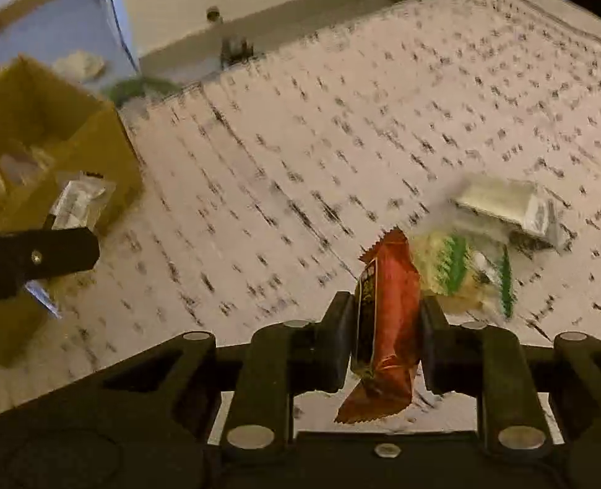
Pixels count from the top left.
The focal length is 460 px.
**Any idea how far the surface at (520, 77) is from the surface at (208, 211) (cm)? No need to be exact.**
~31 cm

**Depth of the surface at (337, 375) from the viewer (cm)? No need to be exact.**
~9 cm

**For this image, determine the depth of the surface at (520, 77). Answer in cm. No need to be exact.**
~38 cm

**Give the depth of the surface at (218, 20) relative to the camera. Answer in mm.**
~1271 mm

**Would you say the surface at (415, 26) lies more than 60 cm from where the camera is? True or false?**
False

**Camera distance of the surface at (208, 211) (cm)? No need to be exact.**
~34 cm

